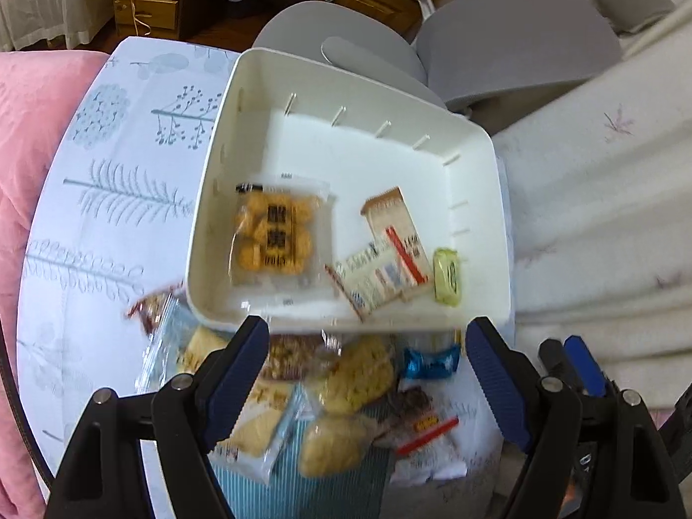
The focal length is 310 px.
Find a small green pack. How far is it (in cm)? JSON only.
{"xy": [447, 276], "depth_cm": 35.8}
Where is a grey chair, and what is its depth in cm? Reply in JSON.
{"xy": [510, 38], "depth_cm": 47.0}
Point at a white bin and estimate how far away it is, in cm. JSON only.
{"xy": [227, 183], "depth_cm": 27.6}
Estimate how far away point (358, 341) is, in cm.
29.0
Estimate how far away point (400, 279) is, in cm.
32.2
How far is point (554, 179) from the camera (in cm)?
43.5
